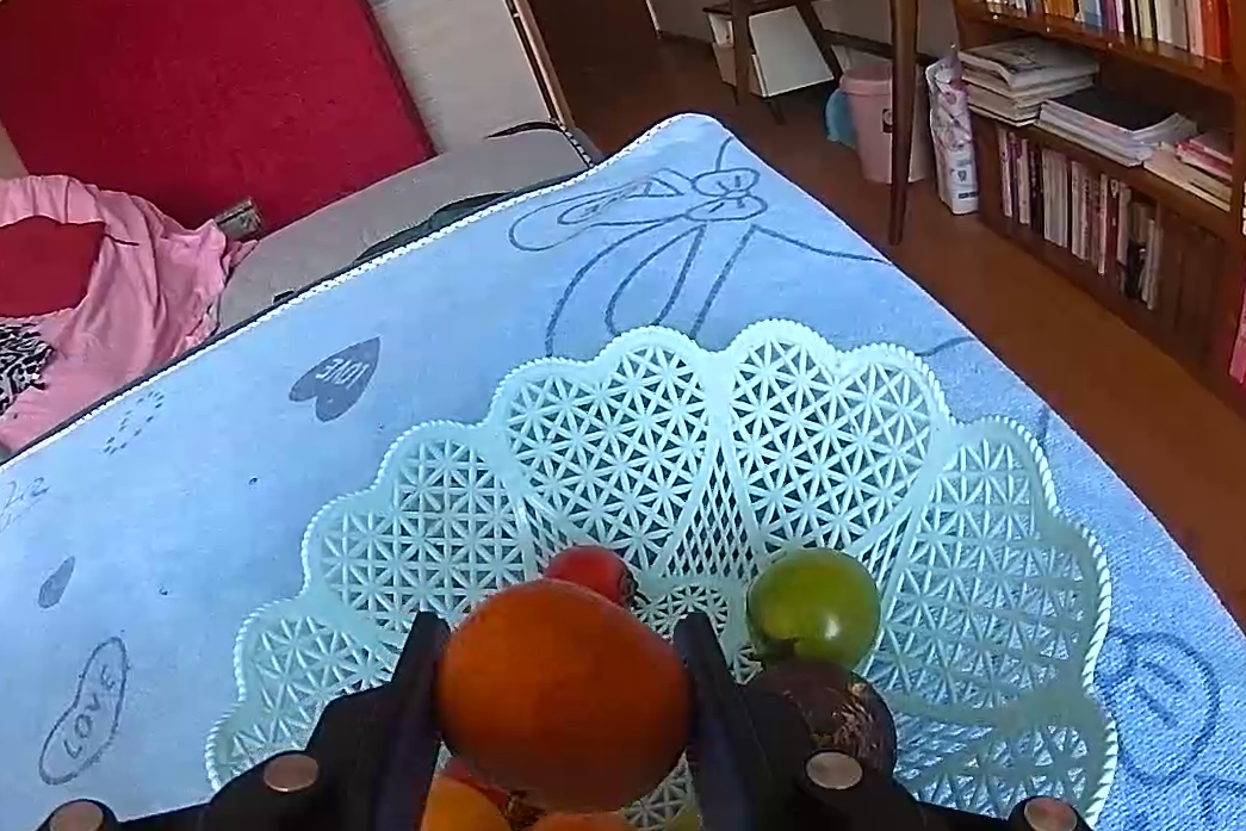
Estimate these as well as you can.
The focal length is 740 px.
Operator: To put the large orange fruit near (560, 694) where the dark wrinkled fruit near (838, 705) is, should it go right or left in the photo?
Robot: Right
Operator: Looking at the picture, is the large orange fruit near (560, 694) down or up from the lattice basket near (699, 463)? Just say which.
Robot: Down
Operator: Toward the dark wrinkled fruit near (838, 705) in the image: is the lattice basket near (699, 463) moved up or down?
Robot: Down
